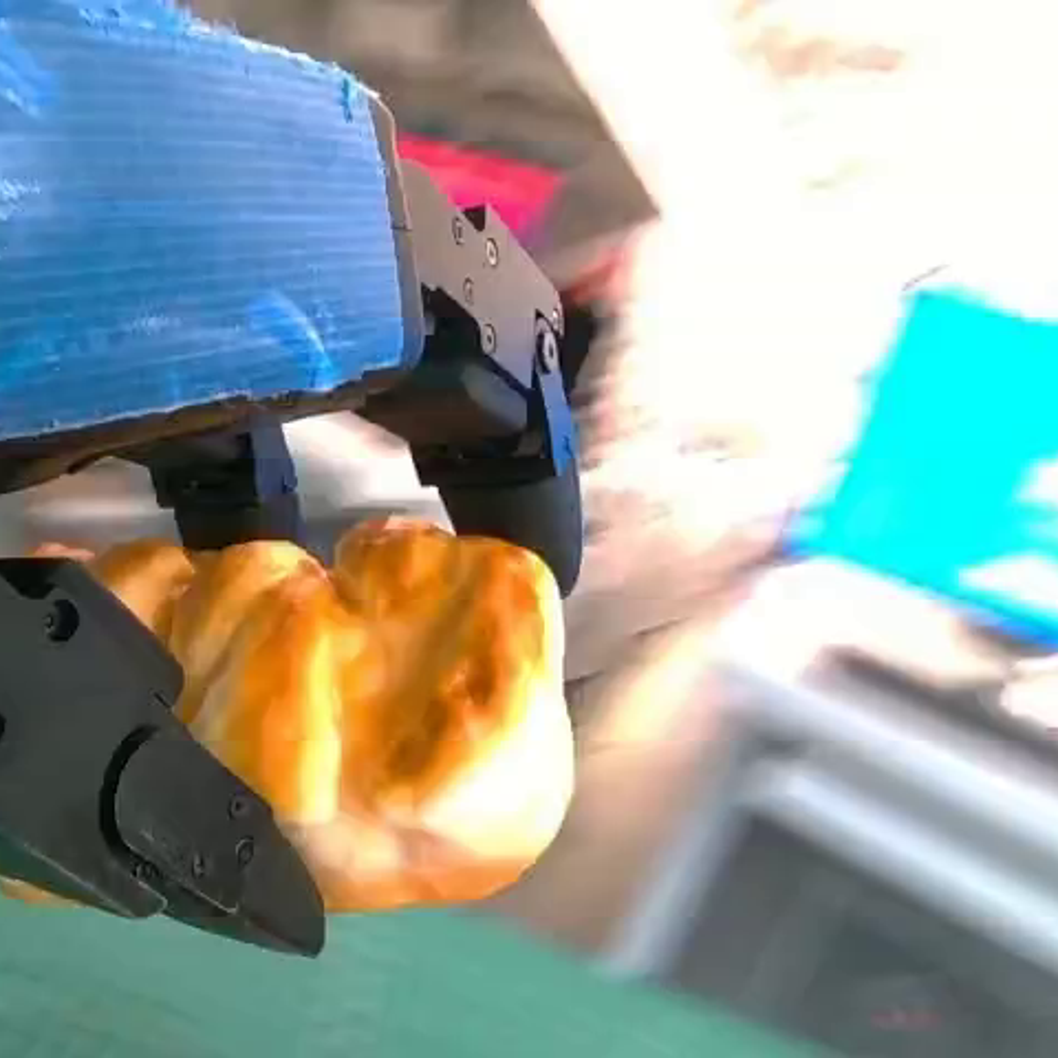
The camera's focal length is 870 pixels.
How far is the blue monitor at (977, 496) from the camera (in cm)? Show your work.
Real size ≈ 31.2 cm
Endpoints: (953, 599), (1021, 318)
Size in pixels = √((1021 − 953)² + (599 − 318)²) = 289 px
Depth = focal length × real size / size in pixels = 870 × 31.2 / 289 = 93.9 cm
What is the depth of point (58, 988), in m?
0.26
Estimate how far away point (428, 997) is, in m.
0.31
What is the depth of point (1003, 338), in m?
0.93
